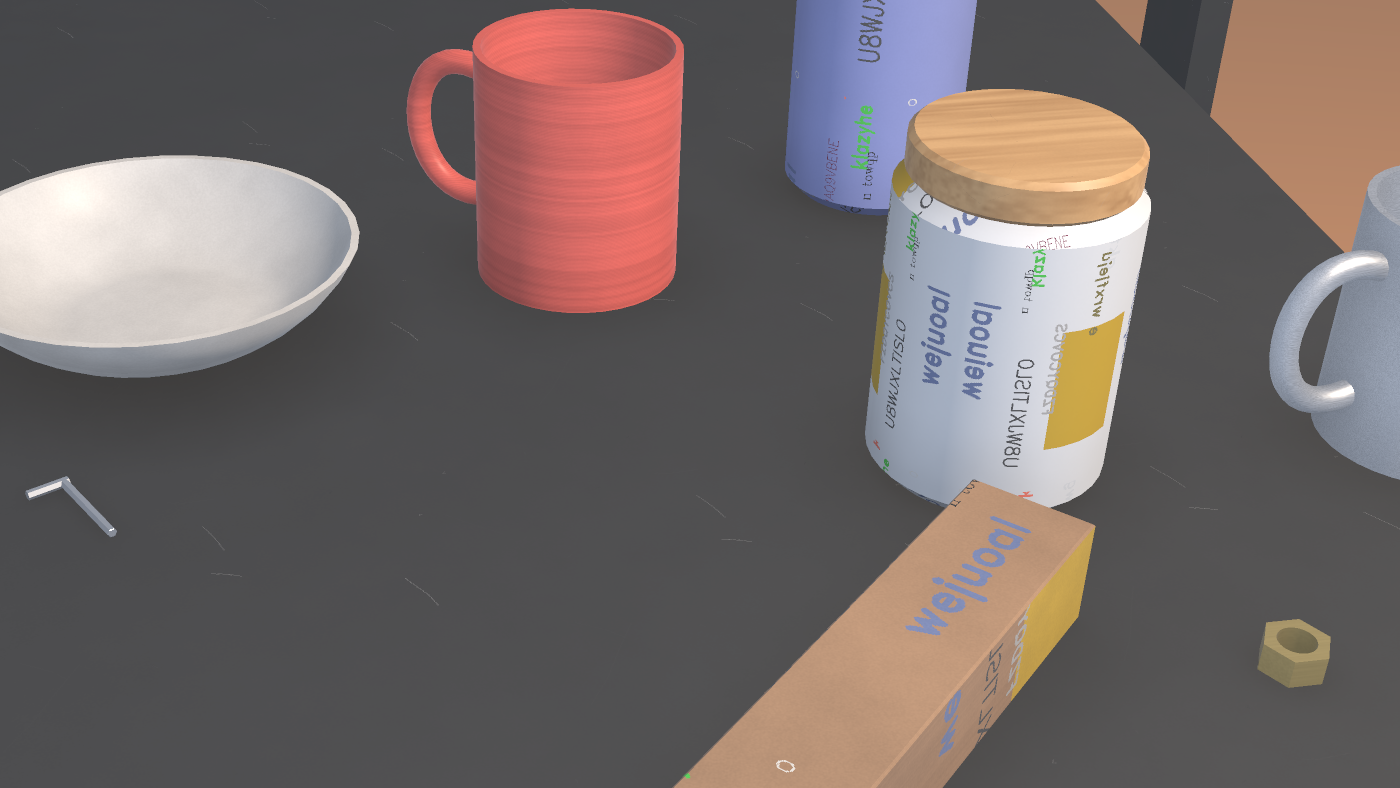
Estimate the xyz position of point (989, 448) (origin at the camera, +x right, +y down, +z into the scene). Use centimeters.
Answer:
(9.5, 1.8, 60.9)

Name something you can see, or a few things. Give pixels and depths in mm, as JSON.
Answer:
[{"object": "hex key", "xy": [76, 497], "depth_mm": 613}, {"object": "mug", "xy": [1356, 341], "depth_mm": 655}]

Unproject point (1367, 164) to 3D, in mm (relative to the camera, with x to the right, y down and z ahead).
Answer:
(897, -308, 2487)

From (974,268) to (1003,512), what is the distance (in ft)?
0.251

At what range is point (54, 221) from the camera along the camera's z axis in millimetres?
740

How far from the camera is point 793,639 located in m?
0.570

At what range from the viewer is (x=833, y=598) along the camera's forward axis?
0.588 meters

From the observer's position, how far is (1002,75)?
3.183ft

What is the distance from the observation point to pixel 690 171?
2.802ft

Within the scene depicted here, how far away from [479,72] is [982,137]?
0.703ft

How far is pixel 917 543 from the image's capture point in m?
0.553

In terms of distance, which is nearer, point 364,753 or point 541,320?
point 364,753

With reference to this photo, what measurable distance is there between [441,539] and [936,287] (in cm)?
18.0

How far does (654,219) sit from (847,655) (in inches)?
10.70

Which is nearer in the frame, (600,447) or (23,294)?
(600,447)

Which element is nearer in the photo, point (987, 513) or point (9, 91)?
point (987, 513)

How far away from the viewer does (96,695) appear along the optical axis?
53.6 centimetres

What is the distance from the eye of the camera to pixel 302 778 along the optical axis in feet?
1.675
